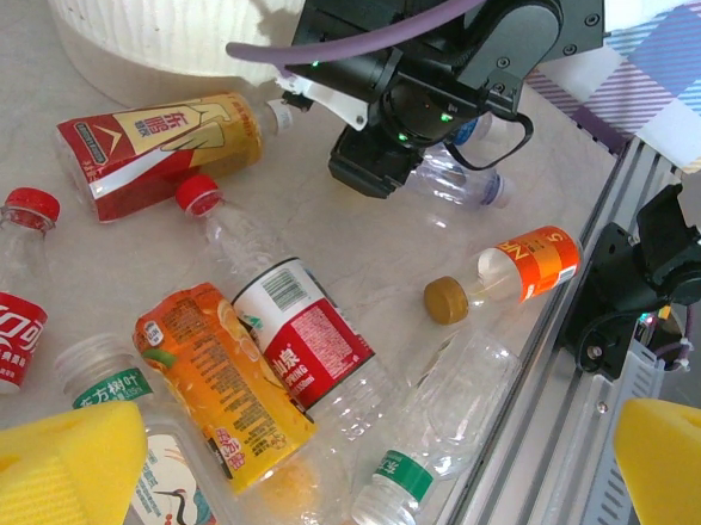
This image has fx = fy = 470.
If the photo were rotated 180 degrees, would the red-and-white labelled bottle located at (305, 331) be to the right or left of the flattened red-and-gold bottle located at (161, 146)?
left
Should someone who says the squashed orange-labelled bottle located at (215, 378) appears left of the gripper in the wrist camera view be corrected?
no
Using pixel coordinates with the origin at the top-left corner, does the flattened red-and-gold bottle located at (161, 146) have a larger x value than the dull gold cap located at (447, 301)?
no
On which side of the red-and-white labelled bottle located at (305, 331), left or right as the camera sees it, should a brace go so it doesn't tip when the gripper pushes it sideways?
left
